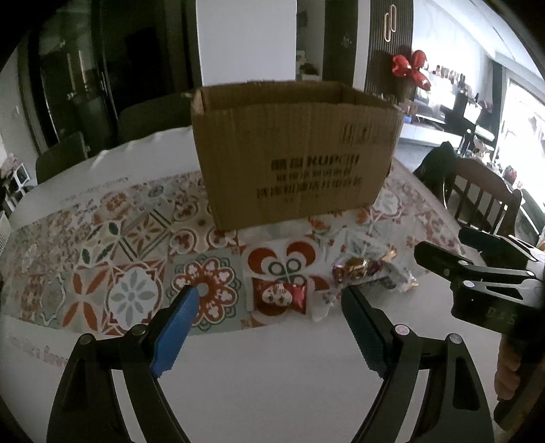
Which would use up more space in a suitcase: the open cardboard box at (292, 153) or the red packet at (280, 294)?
the open cardboard box
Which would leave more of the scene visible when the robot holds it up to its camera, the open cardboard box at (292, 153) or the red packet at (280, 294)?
the red packet
